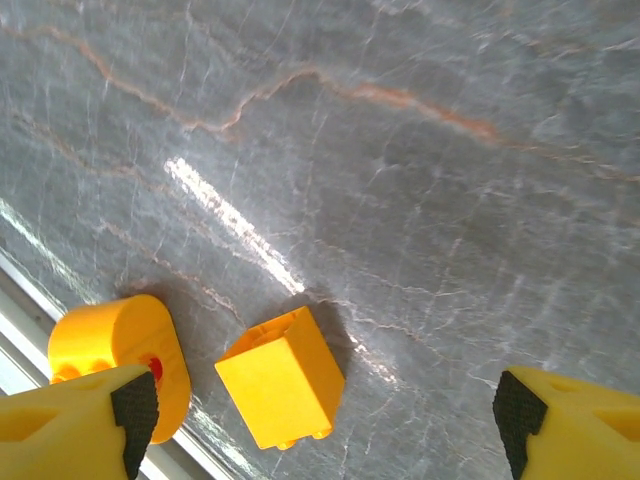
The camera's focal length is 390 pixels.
orange brick (x, y): (281,378)
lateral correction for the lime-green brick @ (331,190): Not in frame.
